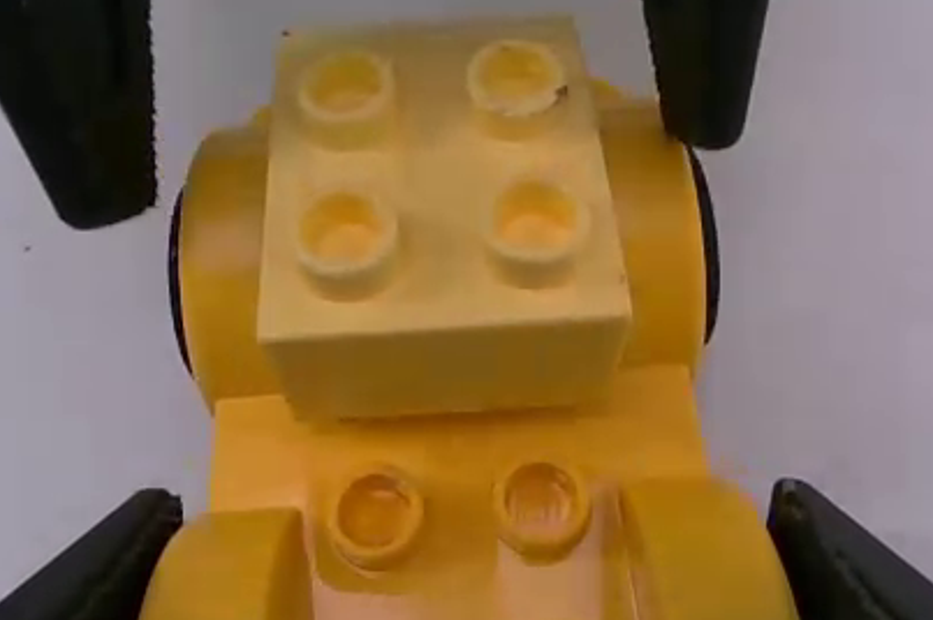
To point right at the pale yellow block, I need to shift 0.1 in to the left and 1.5 in up.
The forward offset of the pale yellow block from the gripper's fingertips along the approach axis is 0.3 in.
